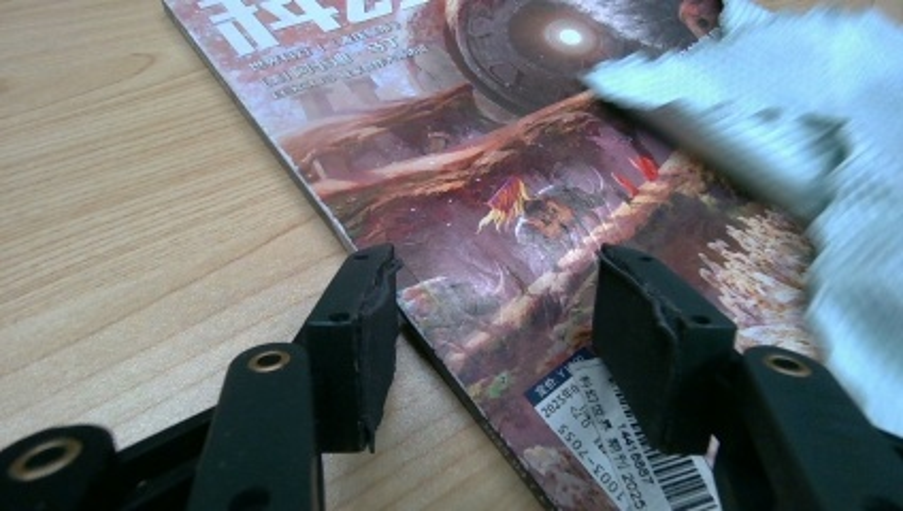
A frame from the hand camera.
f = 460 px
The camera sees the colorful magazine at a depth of 0.144 m.
